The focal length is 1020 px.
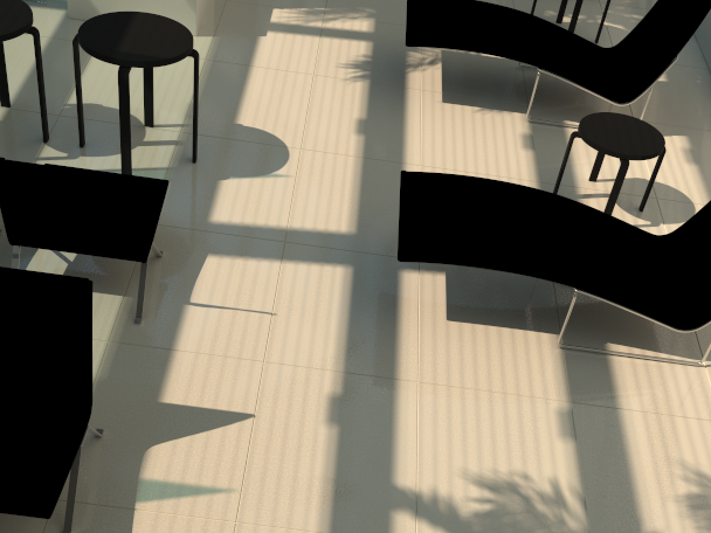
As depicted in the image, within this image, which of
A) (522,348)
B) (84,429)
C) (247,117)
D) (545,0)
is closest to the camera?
(84,429)

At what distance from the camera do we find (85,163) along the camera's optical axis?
22.2 feet

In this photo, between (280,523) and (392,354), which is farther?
(392,354)

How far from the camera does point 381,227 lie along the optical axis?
259 inches

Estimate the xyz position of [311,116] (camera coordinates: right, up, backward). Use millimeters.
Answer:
(-317, 1038, -7653)

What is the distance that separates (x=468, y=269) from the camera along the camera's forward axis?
6.33 metres

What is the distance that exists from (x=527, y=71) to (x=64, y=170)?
476cm

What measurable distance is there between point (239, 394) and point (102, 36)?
2.52 m

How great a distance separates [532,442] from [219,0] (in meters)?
5.37

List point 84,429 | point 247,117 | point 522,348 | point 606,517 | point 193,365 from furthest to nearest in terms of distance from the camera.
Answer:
point 247,117 > point 522,348 > point 193,365 > point 606,517 > point 84,429

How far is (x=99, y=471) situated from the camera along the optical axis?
15.0 ft

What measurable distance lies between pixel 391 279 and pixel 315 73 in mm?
2625

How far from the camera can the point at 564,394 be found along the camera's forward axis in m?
5.48

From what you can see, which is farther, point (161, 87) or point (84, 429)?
point (161, 87)

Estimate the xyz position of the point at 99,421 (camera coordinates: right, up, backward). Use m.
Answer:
(-1.23, -0.73, -4.85)

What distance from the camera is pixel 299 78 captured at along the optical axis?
8109 millimetres

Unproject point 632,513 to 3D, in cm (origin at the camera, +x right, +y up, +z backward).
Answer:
(133, -117, -481)

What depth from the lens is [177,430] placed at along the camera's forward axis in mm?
4875

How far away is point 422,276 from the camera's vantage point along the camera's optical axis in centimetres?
621

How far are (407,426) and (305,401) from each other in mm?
533

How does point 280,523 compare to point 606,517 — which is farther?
point 606,517

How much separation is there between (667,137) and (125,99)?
410 cm

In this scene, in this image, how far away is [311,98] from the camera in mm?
7873
